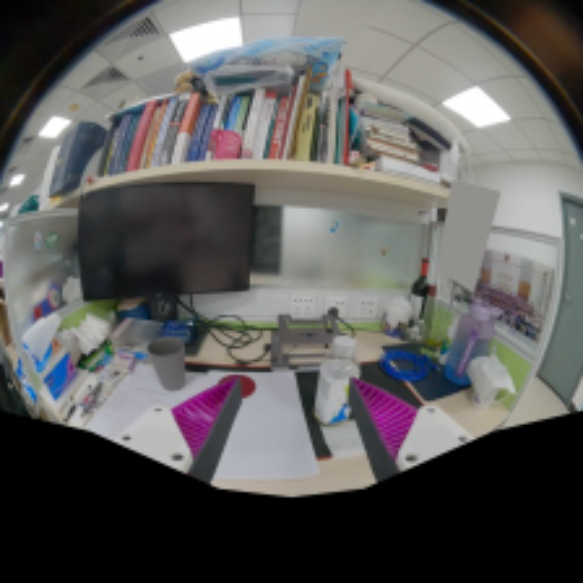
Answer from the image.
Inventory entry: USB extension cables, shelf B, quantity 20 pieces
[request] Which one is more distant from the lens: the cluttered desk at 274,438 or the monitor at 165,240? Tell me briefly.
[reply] I think the monitor.
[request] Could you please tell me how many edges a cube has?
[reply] A cube has twelve edges.
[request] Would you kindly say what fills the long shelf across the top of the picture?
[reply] A row of books
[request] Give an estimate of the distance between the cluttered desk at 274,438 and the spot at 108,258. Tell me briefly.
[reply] My estimate is 61.9cm.
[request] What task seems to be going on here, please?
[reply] Possibly reaching for something on a desk
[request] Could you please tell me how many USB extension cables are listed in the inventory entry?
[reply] The entry lists 20 pieces of USB extension cable.
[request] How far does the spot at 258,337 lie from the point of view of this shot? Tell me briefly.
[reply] Somewhere near 71.0cm.
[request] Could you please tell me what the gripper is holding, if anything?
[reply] The gripper doesn't appear to be holding anything, as its jaws are open.
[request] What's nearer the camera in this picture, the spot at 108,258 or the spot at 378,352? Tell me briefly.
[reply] Looks like the spot at 108,258.
